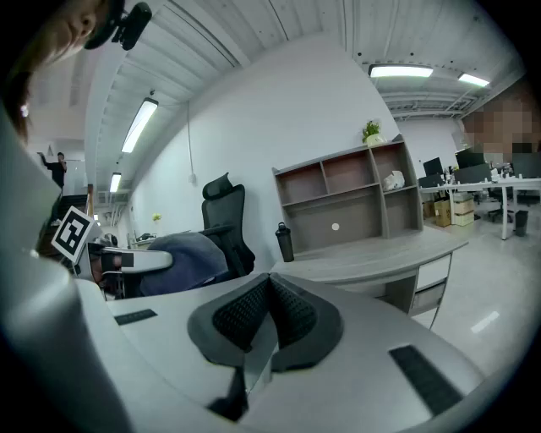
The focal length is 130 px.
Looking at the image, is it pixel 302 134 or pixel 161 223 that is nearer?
pixel 302 134

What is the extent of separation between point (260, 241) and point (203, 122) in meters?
1.466

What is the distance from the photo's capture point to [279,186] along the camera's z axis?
0.858 meters

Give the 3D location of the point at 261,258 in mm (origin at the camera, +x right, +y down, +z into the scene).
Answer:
(-90, 383, 1041)

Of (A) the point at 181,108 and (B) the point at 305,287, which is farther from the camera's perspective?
(A) the point at 181,108

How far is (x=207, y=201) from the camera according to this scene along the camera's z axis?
1.058 metres

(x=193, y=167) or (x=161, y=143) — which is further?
(x=161, y=143)

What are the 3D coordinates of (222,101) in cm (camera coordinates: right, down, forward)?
(-53.5, -121.0, 106.7)

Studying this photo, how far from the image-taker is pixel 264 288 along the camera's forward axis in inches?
3.81

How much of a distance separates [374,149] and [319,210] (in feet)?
1.693

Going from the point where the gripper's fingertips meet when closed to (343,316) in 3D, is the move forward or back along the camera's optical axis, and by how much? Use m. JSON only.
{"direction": "back", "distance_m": 0.058}

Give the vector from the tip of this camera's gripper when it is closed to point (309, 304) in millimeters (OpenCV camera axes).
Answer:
(28, -1, -44)

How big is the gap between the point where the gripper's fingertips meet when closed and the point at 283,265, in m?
0.618

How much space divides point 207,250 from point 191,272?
0.043m

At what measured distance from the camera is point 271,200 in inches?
37.94

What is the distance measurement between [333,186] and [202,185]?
1222 millimetres

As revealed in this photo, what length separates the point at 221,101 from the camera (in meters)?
1.076

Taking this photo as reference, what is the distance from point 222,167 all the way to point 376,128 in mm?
1215

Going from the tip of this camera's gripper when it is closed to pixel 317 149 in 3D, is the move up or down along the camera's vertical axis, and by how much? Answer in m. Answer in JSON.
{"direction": "up", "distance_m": 0.496}

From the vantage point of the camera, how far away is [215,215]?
0.979 m

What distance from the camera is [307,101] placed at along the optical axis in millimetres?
786

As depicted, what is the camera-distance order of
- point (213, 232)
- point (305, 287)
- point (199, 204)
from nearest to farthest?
point (305, 287), point (213, 232), point (199, 204)

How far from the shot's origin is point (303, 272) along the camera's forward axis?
545 mm

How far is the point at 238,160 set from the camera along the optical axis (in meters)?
1.041

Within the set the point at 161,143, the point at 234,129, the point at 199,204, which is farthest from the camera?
the point at 161,143

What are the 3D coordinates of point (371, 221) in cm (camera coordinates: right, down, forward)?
(65.0, 5.4, 71.5)

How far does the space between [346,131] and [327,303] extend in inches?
40.13
